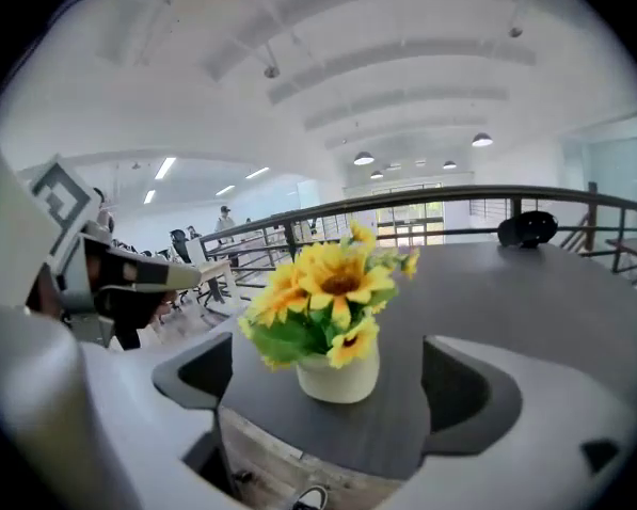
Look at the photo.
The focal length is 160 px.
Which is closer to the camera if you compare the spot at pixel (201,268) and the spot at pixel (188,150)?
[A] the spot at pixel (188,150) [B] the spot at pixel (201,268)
B

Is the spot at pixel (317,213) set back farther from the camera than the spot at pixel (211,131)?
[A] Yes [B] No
B

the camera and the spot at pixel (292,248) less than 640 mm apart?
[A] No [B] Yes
A

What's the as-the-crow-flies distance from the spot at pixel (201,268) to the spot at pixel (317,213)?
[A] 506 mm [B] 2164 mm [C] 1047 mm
C

